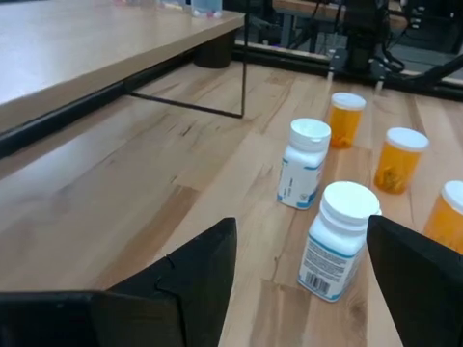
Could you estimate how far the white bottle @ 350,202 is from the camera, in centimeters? Roughly 21.0 centimeters.
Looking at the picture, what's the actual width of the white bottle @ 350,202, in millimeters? Roughly 38 millimeters.
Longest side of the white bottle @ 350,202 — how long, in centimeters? Roughly 9.1 centimeters.
